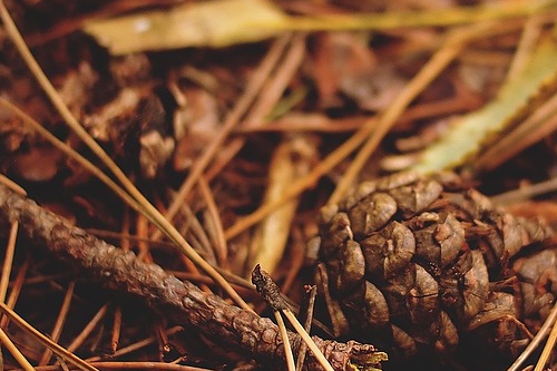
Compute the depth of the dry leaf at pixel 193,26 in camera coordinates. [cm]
18.2 centimetres
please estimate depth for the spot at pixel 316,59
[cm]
19.0 centimetres
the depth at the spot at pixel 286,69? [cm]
18.7 centimetres
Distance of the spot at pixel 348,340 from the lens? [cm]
14.5 centimetres
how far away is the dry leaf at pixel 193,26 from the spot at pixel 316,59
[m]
0.026 metres
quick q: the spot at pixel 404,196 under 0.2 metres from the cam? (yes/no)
yes
